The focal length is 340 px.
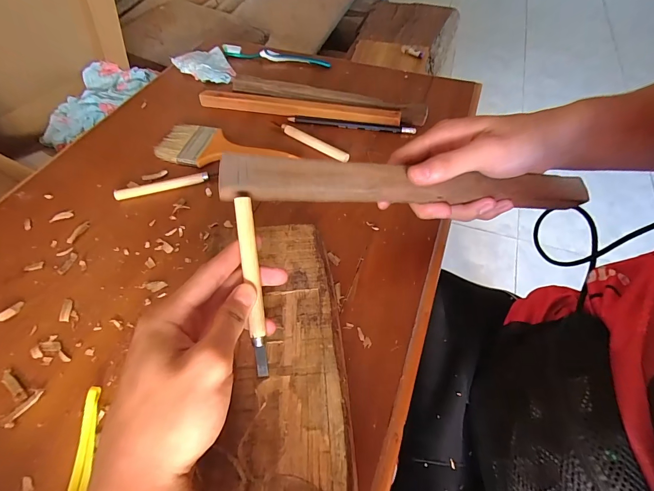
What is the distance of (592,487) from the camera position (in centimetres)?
23.3

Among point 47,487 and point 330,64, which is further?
point 330,64

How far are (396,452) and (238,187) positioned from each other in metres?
0.227

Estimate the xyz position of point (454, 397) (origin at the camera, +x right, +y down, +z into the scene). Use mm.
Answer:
(130, 155, 343)

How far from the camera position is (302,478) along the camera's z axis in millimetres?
206

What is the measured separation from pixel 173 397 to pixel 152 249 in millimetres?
232

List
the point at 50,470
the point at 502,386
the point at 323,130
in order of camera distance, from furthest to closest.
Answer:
the point at 323,130, the point at 502,386, the point at 50,470

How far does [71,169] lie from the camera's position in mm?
419

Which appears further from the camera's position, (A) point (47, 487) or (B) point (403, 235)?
(B) point (403, 235)

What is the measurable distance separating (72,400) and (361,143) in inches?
15.75

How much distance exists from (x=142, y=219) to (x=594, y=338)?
0.488m

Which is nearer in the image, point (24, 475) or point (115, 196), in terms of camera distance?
point (24, 475)

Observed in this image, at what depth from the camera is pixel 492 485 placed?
0.302m

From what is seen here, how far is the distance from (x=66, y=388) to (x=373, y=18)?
133.1 centimetres

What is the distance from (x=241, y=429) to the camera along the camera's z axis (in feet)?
0.726

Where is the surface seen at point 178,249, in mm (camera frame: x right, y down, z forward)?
(-156, 4, 354)

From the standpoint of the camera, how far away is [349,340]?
295 mm

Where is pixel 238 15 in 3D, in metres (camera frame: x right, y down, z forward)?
(-0.291, -0.755, 1.105)

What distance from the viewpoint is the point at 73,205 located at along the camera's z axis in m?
0.392

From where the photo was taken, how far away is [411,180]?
0.856ft

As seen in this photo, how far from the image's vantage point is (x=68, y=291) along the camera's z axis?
0.329 meters

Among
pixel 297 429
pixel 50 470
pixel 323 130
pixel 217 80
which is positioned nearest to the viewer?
pixel 297 429

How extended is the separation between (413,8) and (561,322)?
1.240 m
